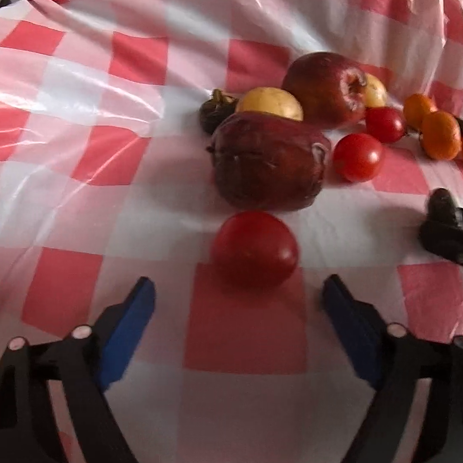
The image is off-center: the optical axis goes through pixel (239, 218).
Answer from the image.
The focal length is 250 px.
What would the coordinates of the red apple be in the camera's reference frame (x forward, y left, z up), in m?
0.151, -0.060, 0.085
